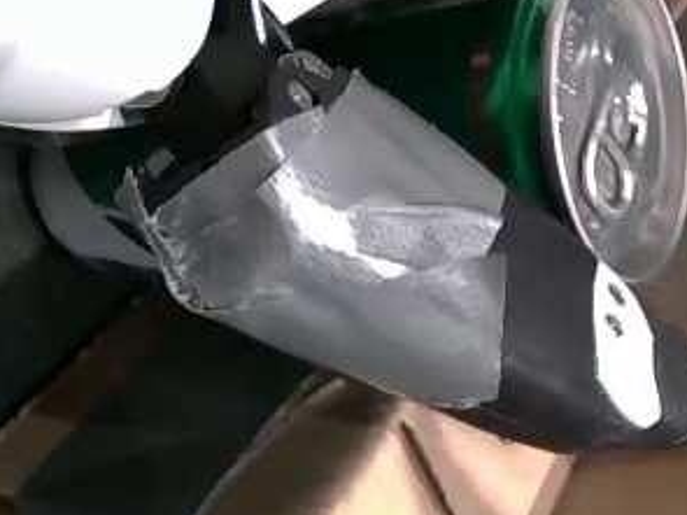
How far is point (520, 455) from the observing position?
1.137ft

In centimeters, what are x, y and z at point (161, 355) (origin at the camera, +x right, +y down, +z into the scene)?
(-3.7, 2.0, 19.8)

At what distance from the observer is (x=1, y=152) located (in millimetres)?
203

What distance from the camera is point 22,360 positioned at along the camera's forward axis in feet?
0.684

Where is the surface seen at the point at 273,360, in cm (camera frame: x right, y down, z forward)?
(-1.3, 1.9, 17.8)

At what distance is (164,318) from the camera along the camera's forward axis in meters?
0.212

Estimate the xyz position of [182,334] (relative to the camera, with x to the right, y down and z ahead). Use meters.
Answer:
(-0.034, 0.016, 0.202)

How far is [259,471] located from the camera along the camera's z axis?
0.153 metres

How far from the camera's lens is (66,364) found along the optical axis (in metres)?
0.217

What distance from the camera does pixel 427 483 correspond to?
30.5cm

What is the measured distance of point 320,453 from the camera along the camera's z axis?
150 mm

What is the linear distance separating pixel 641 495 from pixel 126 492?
0.808ft

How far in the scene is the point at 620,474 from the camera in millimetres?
364
